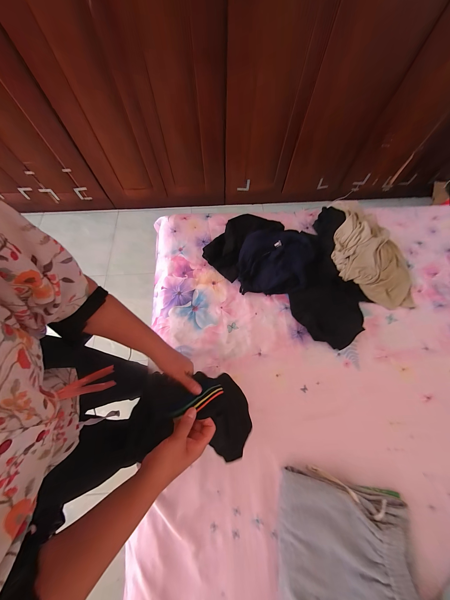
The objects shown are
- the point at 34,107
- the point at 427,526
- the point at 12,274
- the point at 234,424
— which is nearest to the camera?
the point at 12,274

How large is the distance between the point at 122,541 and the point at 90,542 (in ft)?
0.118

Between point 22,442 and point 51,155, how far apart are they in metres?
1.600

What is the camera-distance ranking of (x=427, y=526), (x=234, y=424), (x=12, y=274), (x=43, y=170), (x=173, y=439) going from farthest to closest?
(x=43, y=170) > (x=427, y=526) > (x=234, y=424) > (x=173, y=439) > (x=12, y=274)

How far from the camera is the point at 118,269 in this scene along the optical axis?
1329mm

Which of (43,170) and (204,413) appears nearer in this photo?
(204,413)

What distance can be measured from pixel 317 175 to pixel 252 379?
1.643 metres

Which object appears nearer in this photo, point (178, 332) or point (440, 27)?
point (178, 332)

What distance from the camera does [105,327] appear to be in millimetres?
353

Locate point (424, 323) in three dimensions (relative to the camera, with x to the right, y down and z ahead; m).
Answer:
(0.742, 0.086, 0.721)

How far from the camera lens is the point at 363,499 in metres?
0.503

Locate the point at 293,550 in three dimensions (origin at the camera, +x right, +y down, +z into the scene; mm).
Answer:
(165, 604, 468)

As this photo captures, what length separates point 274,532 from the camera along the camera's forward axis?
49.9cm

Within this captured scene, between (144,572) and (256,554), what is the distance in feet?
0.909

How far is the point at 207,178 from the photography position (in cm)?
152.7

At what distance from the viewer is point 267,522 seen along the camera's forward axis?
0.510 meters

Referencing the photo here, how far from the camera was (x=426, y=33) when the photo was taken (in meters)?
0.984

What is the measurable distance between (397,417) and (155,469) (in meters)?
0.725

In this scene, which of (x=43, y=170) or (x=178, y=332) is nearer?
(x=178, y=332)

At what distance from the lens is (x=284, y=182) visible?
1539 mm

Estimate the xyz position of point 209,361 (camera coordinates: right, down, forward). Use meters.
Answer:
(-0.053, 0.206, 0.645)

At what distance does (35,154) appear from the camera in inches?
44.45

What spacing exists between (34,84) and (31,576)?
1.582 meters
